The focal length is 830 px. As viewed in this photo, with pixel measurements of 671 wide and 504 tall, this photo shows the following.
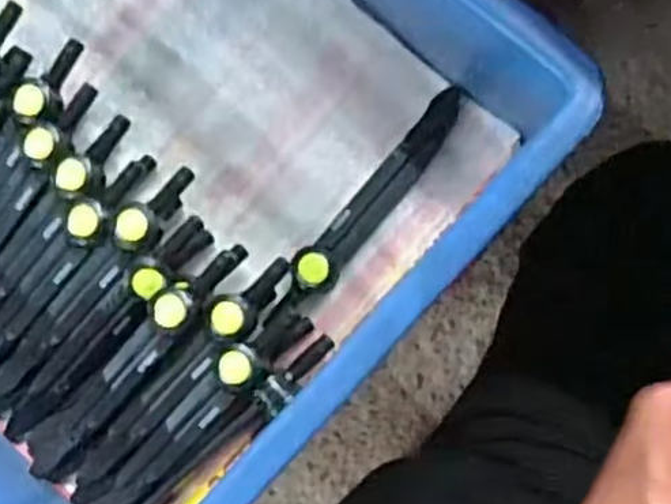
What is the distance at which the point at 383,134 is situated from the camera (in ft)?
1.25

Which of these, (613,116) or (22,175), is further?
(613,116)

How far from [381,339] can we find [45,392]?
16.2 cm

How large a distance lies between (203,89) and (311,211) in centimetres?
7.7

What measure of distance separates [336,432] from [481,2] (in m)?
0.60

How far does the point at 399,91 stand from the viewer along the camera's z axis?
38.2 centimetres

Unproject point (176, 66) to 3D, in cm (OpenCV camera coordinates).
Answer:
(-7.6, -8.7, 39.6)

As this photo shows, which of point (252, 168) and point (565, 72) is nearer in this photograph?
point (565, 72)

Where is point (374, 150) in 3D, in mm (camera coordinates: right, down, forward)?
(18, -46, 382)

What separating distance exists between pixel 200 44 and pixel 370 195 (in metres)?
0.11

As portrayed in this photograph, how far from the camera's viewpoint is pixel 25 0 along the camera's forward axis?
1.340 ft

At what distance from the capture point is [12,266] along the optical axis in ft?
1.20

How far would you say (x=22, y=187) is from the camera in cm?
36.9

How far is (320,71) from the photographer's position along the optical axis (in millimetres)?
386

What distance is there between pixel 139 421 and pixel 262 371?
0.06 meters

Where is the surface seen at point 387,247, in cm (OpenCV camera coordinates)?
(2.3, -0.2, 37.1)

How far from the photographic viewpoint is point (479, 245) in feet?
0.97

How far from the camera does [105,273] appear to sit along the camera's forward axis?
1.176 feet

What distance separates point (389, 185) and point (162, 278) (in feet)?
0.35

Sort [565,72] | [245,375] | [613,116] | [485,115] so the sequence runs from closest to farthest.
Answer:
[565,72] < [245,375] < [485,115] < [613,116]

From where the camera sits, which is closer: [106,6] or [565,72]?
[565,72]

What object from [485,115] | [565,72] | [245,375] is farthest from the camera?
[485,115]

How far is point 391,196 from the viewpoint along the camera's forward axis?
14.60 inches
